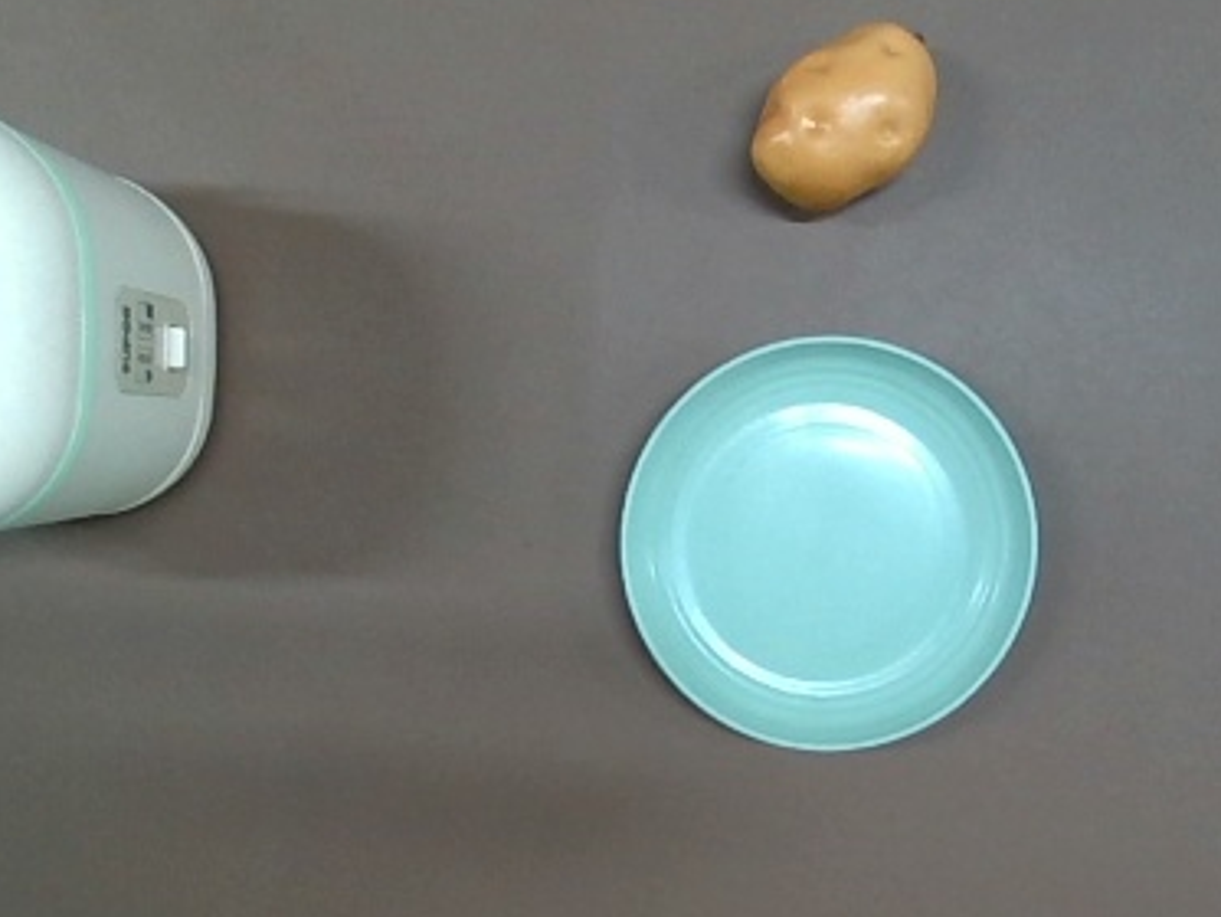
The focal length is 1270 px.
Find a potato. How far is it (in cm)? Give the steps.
Pixel: (852, 109)
Endpoints: (758, 166), (934, 72)
Size in pixels = sqrt((934 - 758)^2 + (166 - 72)^2) = 200 px
True size ≈ 8.8 cm
Depth = focal length * true size / size in pixels = 1270 * 8.8 / 200 = 55.9 cm
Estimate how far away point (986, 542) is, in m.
0.61
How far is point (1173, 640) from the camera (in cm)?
62.5
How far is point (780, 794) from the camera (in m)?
0.64
